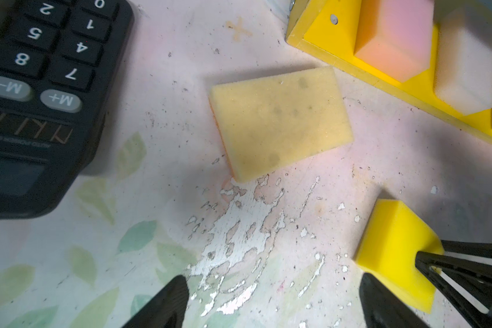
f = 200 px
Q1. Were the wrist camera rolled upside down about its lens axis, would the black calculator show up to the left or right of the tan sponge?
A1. right

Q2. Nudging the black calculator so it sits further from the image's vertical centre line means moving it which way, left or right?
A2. left

